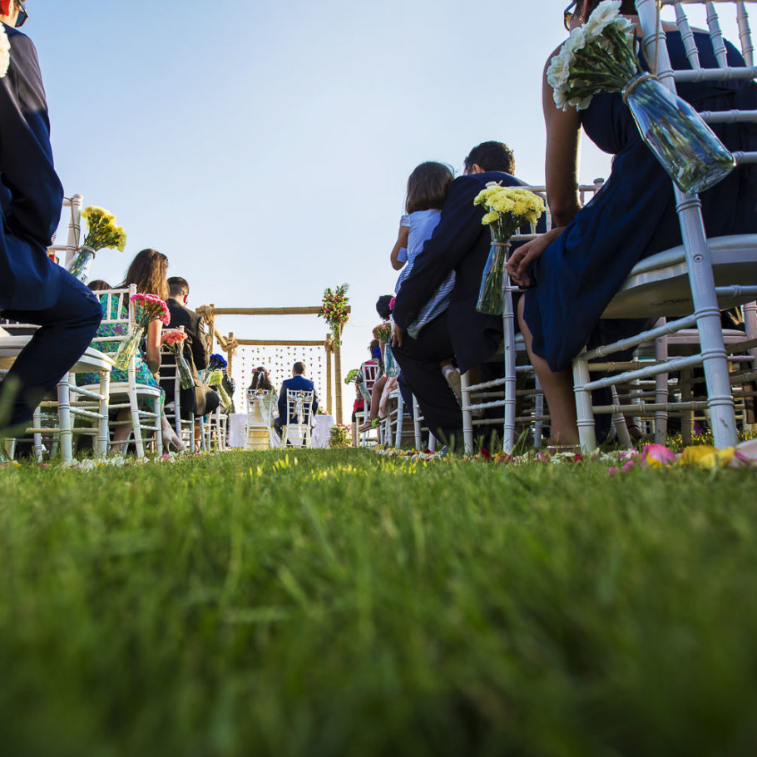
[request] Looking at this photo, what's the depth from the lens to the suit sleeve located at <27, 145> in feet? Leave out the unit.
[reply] 4.9
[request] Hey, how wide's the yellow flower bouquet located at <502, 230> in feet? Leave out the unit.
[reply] 0.5
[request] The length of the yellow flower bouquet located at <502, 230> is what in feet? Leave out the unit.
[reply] 1.2
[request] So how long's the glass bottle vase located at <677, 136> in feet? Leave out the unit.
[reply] 0.8
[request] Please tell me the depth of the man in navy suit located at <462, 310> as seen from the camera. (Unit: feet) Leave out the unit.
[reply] 7.3
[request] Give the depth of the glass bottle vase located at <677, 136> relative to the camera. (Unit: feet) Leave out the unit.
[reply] 3.9
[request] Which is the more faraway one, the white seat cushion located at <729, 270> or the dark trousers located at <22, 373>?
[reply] dark trousers
